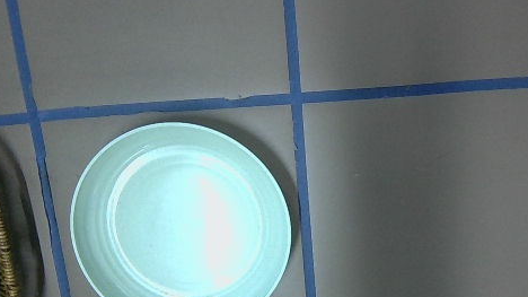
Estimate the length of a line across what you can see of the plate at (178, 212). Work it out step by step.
True size ~ 19.6 cm
Edges: (72, 233), (289, 219)
Apparent size = sqrt((289 - 72)**2 + (233 - 219)**2) = 217 px
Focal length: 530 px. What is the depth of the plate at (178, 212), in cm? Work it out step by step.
Distance = focal length * true size / apparent size = 530 * 19.6 / 217 = 47.9 cm
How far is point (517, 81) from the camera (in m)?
0.47
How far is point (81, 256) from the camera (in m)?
0.48
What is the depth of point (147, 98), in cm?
46.7
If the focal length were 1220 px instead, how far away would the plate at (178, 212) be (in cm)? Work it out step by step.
Distance = focal length * true size / apparent size = 1220 * 19.6 / 217 = 110.2 cm
